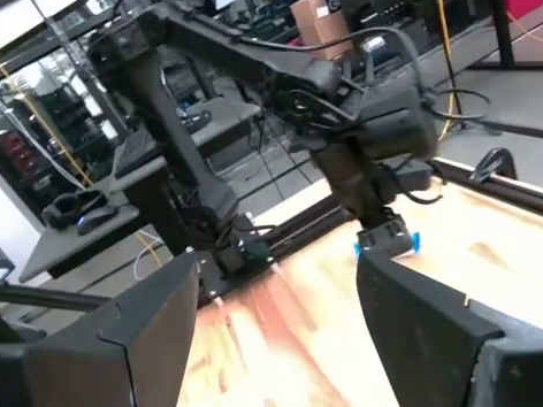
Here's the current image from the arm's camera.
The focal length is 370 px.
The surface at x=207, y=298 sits 60.8 centimetres from the camera.
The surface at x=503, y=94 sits 262.4 centimetres from the camera.
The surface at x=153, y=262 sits 275.8 centimetres from the camera.
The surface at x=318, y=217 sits 67.7 centimetres from the camera.
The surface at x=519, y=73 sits 278.4 centimetres from the camera.
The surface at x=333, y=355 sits 43.3 centimetres from the camera.
